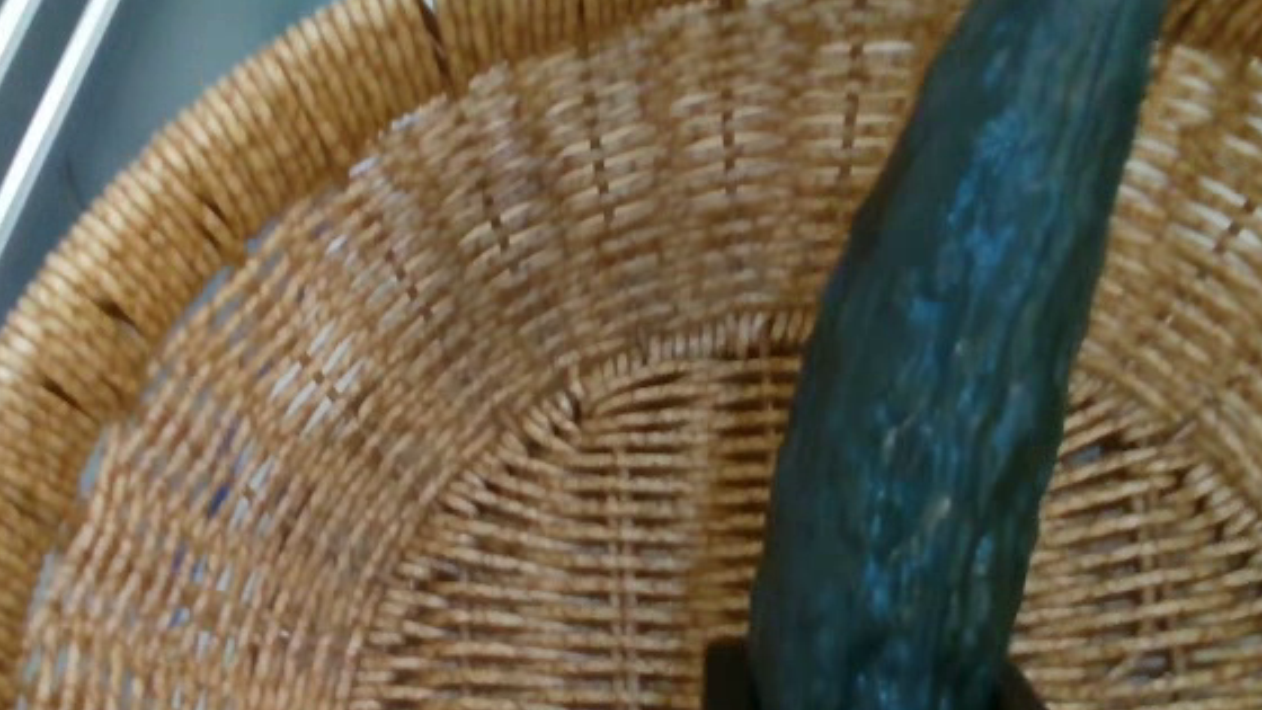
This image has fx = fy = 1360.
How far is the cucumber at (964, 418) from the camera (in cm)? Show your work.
True size ≈ 3.0 cm
Edge pixels: (797, 385), (1060, 438)
Size in pixels = √((1060 - 797)² + (438 - 385)²) = 268 px
Distance = focal length · true size / size in pixels = 1360 · 3.0 / 268 = 15.2 cm
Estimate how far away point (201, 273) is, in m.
0.217
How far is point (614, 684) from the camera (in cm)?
23.8
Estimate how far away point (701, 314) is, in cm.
25.5
